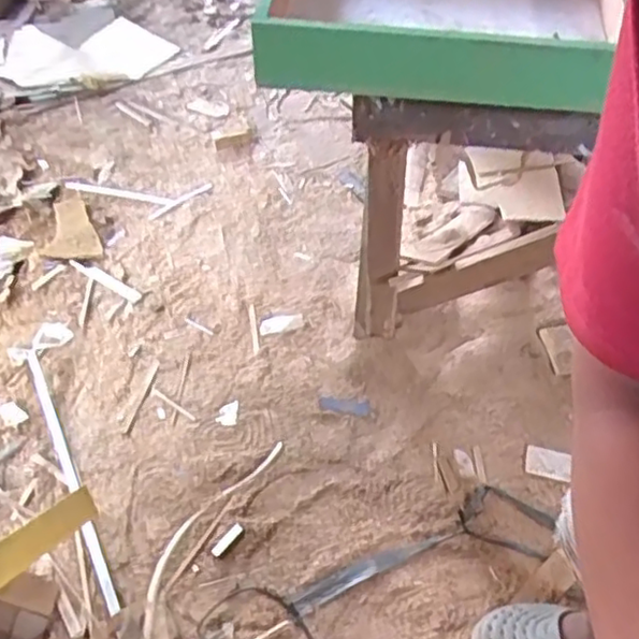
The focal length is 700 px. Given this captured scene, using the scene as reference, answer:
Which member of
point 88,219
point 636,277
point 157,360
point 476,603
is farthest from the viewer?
point 88,219

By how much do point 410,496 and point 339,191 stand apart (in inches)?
37.41

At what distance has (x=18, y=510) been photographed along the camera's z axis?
142.7cm

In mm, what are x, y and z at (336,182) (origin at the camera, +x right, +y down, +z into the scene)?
(53, -396, 2061)

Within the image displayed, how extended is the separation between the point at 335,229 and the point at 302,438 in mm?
649

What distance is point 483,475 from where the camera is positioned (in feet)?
4.78

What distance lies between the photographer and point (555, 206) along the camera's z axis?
1792 mm

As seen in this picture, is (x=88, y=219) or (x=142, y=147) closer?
(x=88, y=219)

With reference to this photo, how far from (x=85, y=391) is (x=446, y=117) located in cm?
99.7

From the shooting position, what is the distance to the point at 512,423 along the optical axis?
152.8 cm

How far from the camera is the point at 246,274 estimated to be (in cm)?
182.4

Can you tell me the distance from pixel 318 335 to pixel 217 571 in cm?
58.2

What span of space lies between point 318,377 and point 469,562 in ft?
1.71

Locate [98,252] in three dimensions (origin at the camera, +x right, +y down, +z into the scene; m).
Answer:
(-0.570, -0.170, 1.888)

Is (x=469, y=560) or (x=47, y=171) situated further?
(x=47, y=171)

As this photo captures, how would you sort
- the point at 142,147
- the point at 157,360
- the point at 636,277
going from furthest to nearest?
the point at 142,147, the point at 157,360, the point at 636,277

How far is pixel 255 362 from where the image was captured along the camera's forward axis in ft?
5.40

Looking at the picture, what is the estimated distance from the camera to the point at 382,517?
140.7 cm

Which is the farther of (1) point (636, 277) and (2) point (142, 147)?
(2) point (142, 147)

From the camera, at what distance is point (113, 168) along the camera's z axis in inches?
82.66

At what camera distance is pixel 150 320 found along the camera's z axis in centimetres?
172.1

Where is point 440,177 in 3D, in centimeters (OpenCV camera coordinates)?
(34.6, -40.0, 199.5)

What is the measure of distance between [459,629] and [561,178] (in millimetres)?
1221
